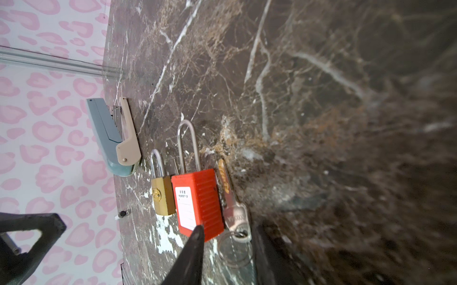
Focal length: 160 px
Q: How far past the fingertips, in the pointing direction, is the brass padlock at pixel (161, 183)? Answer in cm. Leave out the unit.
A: 7.7
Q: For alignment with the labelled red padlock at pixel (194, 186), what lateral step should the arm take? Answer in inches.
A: left 0.9
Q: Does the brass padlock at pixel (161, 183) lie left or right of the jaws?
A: left
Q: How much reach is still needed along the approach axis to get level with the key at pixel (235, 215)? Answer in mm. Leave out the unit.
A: 15
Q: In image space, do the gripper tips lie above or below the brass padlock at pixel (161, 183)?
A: below
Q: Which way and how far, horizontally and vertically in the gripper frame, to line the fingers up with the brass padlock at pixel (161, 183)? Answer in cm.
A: left 7.1; down 2.8
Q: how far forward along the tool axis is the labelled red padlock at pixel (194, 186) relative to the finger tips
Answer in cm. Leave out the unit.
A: 2.5
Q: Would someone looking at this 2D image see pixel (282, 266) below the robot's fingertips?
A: yes
